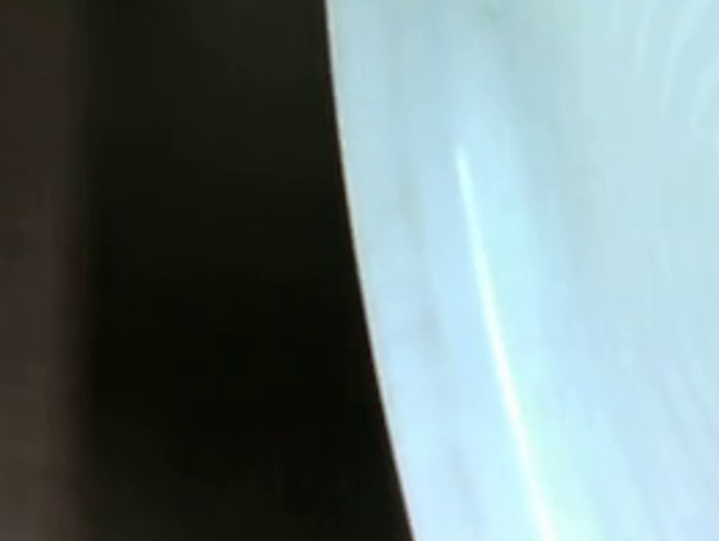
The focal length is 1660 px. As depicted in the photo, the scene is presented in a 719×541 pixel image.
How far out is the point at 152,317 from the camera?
1.658 feet

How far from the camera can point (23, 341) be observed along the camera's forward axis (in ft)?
1.68

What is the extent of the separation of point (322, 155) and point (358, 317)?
0.06 metres

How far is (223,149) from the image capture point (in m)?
0.53

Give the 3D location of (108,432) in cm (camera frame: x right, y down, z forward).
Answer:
(-7.1, 4.6, 48.9)

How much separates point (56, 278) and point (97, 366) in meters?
0.04

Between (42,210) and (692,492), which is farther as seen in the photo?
(42,210)

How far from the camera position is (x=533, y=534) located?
224 mm

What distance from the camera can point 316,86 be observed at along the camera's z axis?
1.760 feet

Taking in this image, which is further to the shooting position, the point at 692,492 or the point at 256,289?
the point at 256,289

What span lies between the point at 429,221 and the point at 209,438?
25.2 cm

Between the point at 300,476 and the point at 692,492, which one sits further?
the point at 300,476

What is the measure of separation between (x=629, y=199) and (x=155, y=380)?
0.31m

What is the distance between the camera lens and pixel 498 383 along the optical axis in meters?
0.23

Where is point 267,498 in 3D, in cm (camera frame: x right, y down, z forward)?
(-2.5, 6.2, 46.7)

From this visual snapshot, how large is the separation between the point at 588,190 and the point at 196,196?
0.32 m

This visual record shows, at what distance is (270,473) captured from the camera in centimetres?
47.0

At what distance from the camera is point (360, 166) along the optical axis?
0.24 metres

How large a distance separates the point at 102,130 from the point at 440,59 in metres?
0.33

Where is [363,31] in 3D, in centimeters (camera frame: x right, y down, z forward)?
(0.0, -3.4, 23.8)

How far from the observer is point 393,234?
242 mm
